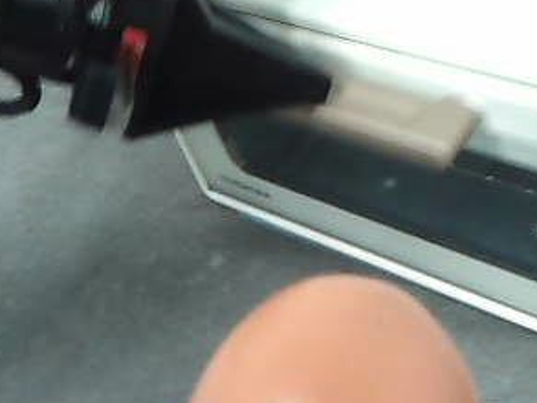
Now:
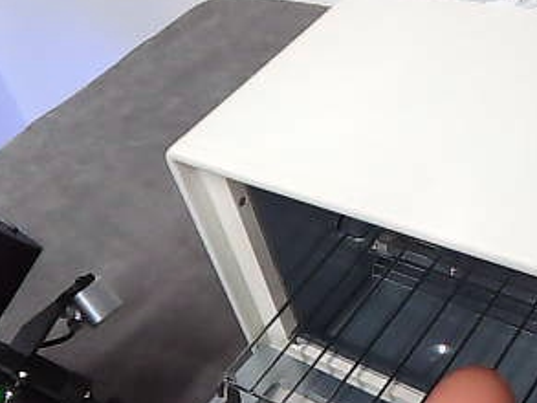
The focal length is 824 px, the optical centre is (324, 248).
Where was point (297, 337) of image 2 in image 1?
[247, 170]
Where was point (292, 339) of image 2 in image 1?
[241, 172]
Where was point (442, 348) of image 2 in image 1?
[391, 182]
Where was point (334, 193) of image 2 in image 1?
out of view
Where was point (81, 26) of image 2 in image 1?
out of view
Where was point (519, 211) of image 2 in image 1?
[466, 9]
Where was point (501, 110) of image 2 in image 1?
out of view
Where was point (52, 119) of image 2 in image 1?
out of view
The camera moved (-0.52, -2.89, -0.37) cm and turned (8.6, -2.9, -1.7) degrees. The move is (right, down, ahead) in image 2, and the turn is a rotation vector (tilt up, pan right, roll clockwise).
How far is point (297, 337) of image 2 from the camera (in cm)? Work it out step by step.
In image 1: (247, 170)
Lens distortion: small
With the camera's turn undone = (247, 170) rotated by (-8.6, 2.9, 1.7) degrees = (290, 292)
Shift in y = 292 - 337 = -45 px
Pixels from centre = 292 - 248 = 44 px
Depth = (focal length * move down - pixels from centre * move ahead) / shift = (824 * (-2.89) - 44 * (-0.37)) / (-45) = (-2381.36 - (-16.28)) / (-45) = -2365.08 / (-45) = 52.6 cm
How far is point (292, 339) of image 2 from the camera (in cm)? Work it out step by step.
In image 1: (241, 172)
Lens distortion: small
With the camera's turn undone = (241, 172) rotated by (-8.6, 2.9, 1.7) degrees = (284, 294)
Shift in y = 294 - 339 = -45 px
Pixels from centre = 294 - 248 = 46 px
Depth = (focal length * move down - pixels from centre * move ahead) / shift = (824 * (-2.89) - 46 * (-0.37)) / (-45) = (-2381.36 - (-17.02)) / (-45) = -2364.34 / (-45) = 52.5 cm
